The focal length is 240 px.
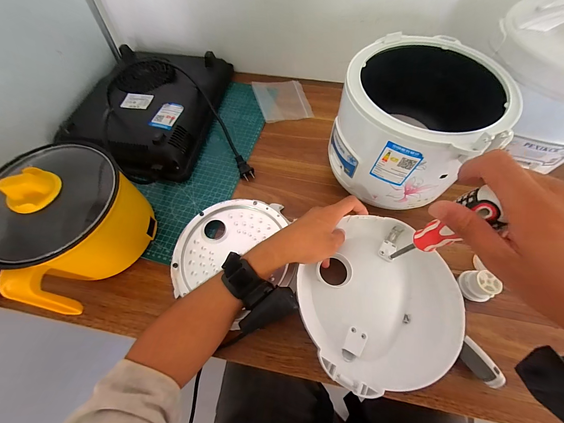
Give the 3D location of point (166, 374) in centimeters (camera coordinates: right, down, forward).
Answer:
(-12.6, 17.9, 26.4)

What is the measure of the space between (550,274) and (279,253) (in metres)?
0.214

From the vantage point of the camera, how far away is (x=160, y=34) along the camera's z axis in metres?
0.581

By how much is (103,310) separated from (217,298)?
0.210 meters

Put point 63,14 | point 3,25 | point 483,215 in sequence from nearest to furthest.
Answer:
point 483,215, point 3,25, point 63,14

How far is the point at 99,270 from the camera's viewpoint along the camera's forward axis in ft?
1.097

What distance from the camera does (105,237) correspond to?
0.287 m

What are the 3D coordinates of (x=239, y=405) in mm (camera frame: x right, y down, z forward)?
(-75, 340, 423)

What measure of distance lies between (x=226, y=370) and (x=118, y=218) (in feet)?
1.237

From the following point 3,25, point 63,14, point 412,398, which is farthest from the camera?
point 63,14

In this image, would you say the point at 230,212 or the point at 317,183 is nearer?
the point at 230,212

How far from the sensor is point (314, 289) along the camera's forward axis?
32.3 cm

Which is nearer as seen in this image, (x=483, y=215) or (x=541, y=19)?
(x=483, y=215)

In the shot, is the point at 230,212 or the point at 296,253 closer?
the point at 296,253

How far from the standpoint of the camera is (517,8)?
32.3cm

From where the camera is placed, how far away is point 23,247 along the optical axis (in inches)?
12.88

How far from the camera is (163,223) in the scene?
40.7 centimetres

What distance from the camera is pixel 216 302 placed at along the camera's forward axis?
10.85 inches

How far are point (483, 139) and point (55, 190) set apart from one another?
47.5cm

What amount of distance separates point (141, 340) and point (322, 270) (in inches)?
9.28

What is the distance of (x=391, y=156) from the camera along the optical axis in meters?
0.295

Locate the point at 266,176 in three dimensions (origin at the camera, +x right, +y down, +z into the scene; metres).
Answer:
(-0.028, -0.065, 0.452)

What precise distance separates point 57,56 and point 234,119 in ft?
1.115
